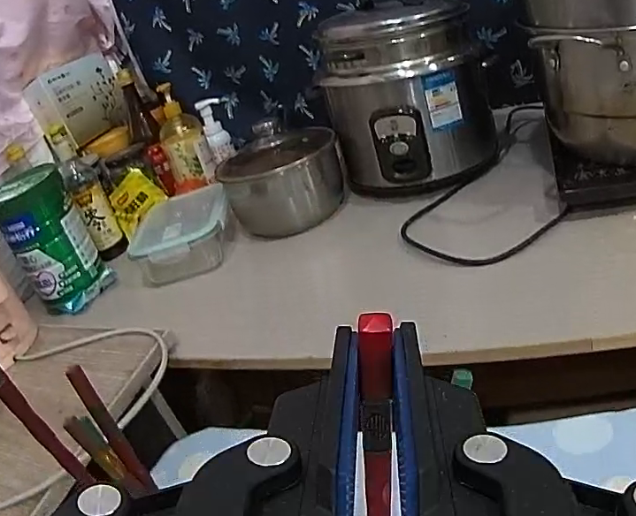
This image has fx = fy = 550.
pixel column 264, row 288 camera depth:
0.685 m
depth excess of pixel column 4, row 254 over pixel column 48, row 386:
0.204 m
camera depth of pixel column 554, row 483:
0.068 m
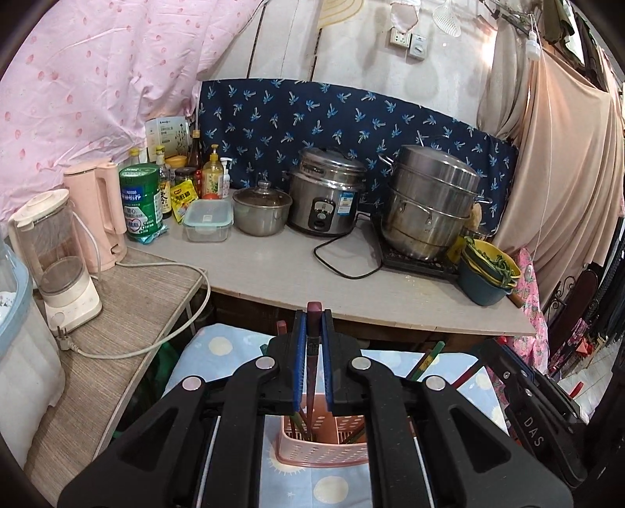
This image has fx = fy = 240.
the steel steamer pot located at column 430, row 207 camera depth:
0.599 m
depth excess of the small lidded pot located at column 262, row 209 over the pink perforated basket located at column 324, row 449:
0.479 m
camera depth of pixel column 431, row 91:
0.802 m
